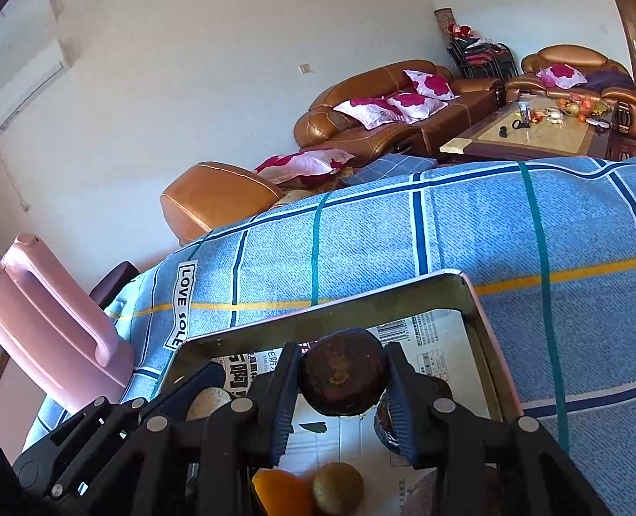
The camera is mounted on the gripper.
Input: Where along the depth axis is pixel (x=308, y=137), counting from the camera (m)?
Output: About 2.135 meters
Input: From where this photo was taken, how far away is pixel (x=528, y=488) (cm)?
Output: About 3.5 centimeters
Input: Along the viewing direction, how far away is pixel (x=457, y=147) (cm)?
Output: About 115.1 centimeters
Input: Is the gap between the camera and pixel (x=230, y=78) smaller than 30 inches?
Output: Nope
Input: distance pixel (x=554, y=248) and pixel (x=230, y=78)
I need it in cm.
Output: About 239.6 centimeters
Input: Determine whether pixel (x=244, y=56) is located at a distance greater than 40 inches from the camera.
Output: Yep
